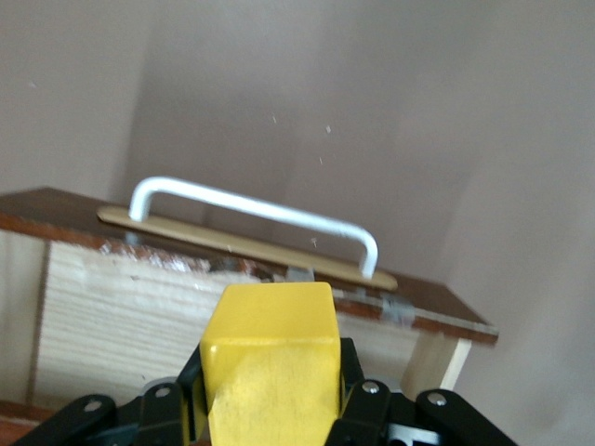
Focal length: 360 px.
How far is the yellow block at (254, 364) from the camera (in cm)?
12.9
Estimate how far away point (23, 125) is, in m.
0.353
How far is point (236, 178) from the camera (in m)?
0.375
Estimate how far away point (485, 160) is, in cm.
38.1
